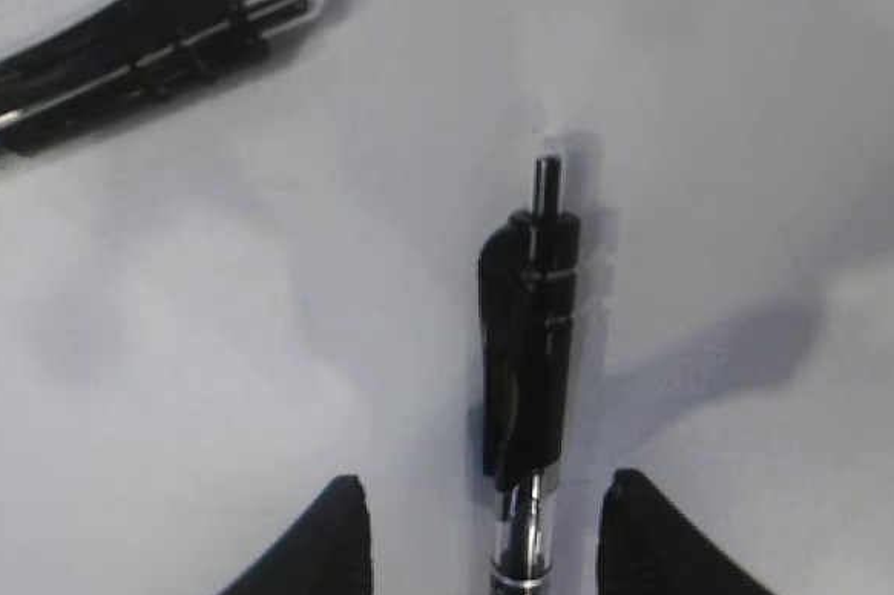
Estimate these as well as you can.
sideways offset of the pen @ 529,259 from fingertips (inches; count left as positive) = -0.3
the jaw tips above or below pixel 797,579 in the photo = above
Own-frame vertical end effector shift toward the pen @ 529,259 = up
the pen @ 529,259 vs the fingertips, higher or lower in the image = higher
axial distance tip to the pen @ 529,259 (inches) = 0.4
